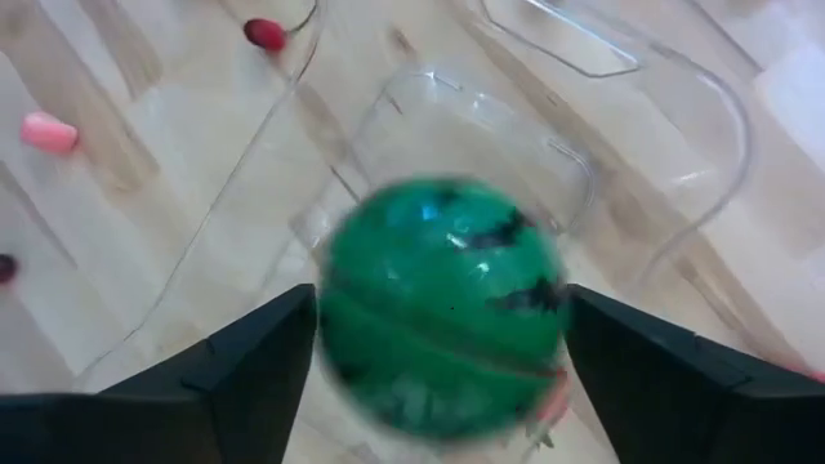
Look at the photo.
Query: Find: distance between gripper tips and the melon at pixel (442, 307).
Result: 0.8 in
